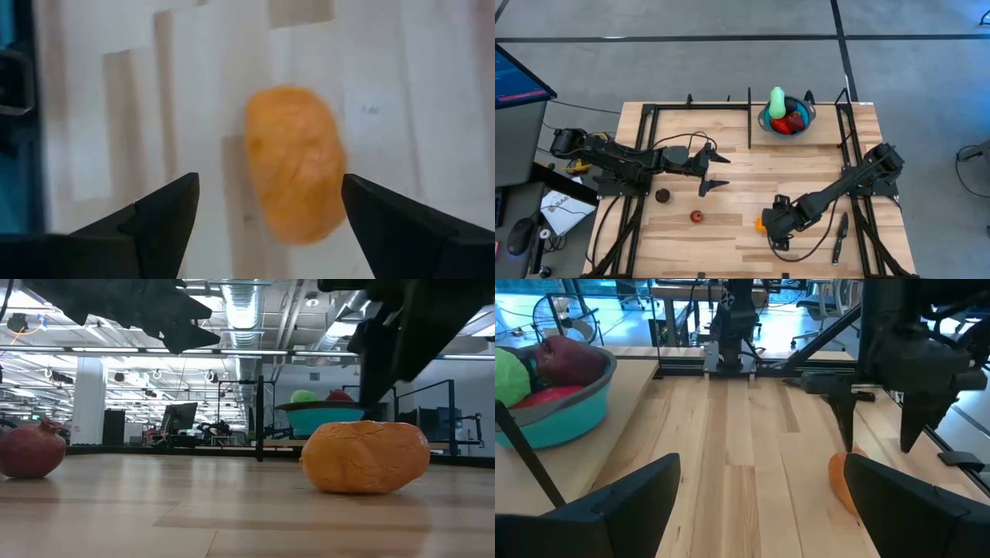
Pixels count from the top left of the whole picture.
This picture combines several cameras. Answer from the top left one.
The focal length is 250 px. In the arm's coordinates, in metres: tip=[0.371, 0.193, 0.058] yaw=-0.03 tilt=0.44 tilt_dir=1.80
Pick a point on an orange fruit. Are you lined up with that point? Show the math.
Orange fruit: pixel (296, 162)
Where the gripper would land: (273, 179)
Offset right in the picture ~ 0.013 m
Offset up in the picture ~ 0.008 m
Picture right, in the arm's axes = (cos(yaw), sin(yaw)) = (cos(-0.03), sin(-0.03)) = (1.000, -0.030)
Picture up, in the arm's axes = (-sin(yaw), cos(yaw)) = (0.030, 1.000)
Move = offset right * picture right + offset up * picture up = 0.013 * (1.000, -0.030) + 0.008 * (0.030, 1.000) = (0.013, 0.008) m
New position = tip + move = (0.371, 0.193) + (0.013, 0.008) = (0.384, 0.201) m
Distance to move = sqrt(0.013**2 + 0.008**2) = 0.015 m
Lined up (within 0.02 m)? 0.015 < 0.02, so yes
